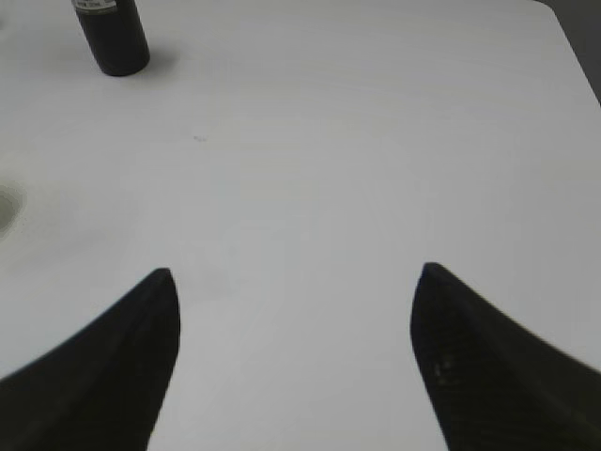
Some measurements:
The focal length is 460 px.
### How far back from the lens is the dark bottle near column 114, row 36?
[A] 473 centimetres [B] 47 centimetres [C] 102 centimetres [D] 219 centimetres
B

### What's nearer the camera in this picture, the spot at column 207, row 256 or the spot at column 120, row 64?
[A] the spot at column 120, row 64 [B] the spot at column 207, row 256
B

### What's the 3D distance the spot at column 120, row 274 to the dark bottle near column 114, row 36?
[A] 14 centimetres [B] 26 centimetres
B

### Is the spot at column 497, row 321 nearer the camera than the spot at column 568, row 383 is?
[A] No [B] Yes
A

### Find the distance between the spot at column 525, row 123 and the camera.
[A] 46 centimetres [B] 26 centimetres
A

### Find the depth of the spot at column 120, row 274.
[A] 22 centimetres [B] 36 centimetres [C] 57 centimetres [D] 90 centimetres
B

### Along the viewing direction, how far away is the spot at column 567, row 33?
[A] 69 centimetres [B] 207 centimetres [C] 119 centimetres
A

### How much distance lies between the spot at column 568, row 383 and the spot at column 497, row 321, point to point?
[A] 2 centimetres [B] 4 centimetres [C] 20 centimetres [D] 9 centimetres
A

